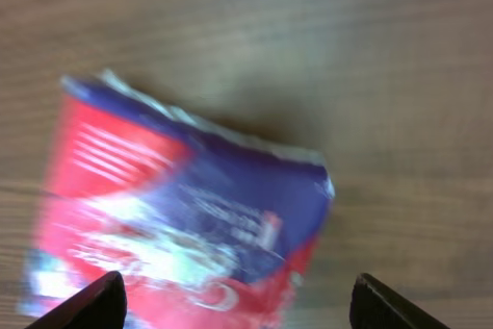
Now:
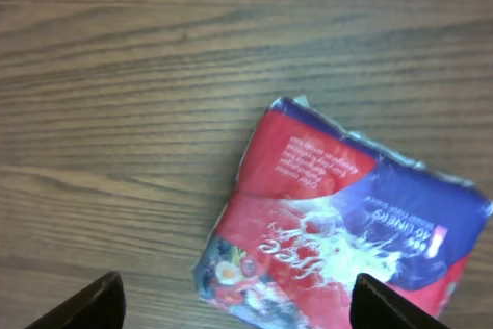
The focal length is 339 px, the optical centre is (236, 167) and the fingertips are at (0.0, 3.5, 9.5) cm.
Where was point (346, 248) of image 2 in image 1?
[168, 246]
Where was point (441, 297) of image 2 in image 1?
[280, 288]
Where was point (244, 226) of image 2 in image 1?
[52, 232]
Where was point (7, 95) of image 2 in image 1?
out of view
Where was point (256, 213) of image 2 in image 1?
[61, 217]
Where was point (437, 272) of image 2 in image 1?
[270, 263]
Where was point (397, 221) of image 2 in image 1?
[219, 211]
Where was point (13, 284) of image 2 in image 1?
out of view
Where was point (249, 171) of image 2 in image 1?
[54, 169]
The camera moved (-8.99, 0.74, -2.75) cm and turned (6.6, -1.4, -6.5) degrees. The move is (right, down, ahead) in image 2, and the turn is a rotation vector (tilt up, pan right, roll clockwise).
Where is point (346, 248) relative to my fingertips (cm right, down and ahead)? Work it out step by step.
In image 1: (168, 246)
Lens distortion: small
Without the rotation = (168, 246) rotated by (-6.6, 1.4, 6.5) degrees = (163, 280)
Shift in x = 163 - 346 = -183 px
Pixels from centre = 163 - 236 = -73 px
Depth = (focal length · move right - pixels from centre · move ahead) / shift = (339 · (-8.99) - (-73) · (-2.75)) / (-183) = (-3047.61 - 200.75) / (-183) = -3248.36 / (-183) = 17.8 cm
Right of the camera = (x - centre x) · depth / focal length = (346 - 236) · 17.8 / 339 = 5.8 cm
Down from the camera = (y - centre y) · depth / focal length = (248 - 167) · 17.8 / 339 = 4.3 cm
Offset = (right, down, depth) - fingertips = (5.8, 4.3, 17.8) - (0.0, 3.5, 9.5) = (5.8, 0.8, 8.3) cm
Between the fingers? no
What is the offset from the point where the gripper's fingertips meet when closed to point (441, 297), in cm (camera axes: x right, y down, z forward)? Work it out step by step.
In image 1: (280, 288)
Lens distortion: small
Without the rotation = (280, 288) rotated by (-6.6, 1.4, 6.5) degrees = (274, 340)
Shift in x = 274 - 441 = -167 px
Pixels from centre = 274 - 236 = 38 px
Depth = (focal length · move right - pixels from centre · move ahead) / shift = (339 · (-8.99) - 38 · (-2.75)) / (-167) = (-3047.61 - (-104.5)) / (-167) = -2943.11 / (-167) = 17.6 cm
Right of the camera ≈ 10.8 cm
Down from the camera ≈ 6.8 cm
Offset = (right, down, depth) - fingertips = (10.8, 6.8, 17.6) - (0.0, 3.5, 9.5) = (10.8, 3.3, 8.1) cm
Between the fingers? no
